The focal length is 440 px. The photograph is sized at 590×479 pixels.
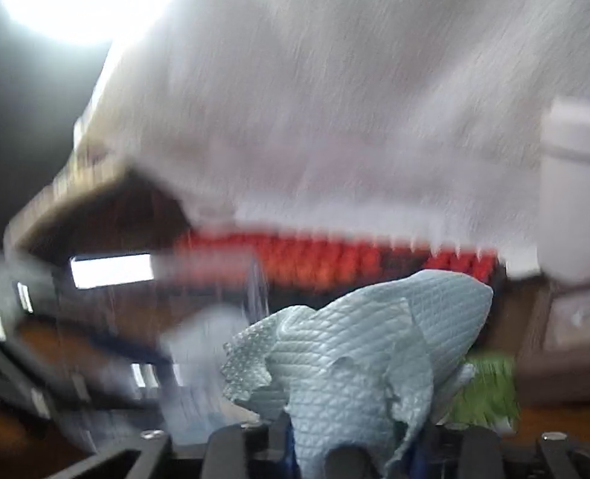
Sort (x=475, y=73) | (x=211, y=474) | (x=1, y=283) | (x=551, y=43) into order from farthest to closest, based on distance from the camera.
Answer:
(x=475, y=73) > (x=551, y=43) > (x=1, y=283) > (x=211, y=474)

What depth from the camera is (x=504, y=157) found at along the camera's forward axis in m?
0.356

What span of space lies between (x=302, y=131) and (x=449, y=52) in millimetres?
166

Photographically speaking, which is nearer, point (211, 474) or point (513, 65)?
point (211, 474)

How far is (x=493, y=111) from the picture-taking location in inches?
13.80

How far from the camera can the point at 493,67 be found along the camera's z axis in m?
0.342

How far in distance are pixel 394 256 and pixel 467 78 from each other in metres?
0.173

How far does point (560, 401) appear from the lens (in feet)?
0.632

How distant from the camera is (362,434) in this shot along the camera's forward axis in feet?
0.315

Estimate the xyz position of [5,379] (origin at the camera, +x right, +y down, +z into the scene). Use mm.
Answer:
(-149, 63, 185)

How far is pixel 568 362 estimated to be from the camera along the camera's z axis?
7.46 inches

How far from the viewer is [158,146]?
1.531 feet

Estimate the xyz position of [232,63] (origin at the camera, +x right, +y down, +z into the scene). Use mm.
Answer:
(-68, -186, 444)

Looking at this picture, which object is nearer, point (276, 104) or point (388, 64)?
point (388, 64)

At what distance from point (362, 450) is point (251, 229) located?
40.3cm

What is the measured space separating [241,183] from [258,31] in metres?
0.167

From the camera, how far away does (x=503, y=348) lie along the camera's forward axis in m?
0.262

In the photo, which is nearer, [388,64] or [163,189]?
[388,64]

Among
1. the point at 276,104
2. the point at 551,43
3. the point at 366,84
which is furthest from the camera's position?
the point at 276,104

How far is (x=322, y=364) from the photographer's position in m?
0.104

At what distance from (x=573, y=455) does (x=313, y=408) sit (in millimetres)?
60

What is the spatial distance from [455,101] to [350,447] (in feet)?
1.137

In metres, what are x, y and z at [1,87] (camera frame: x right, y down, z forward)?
(-0.376, -0.204, 0.459)
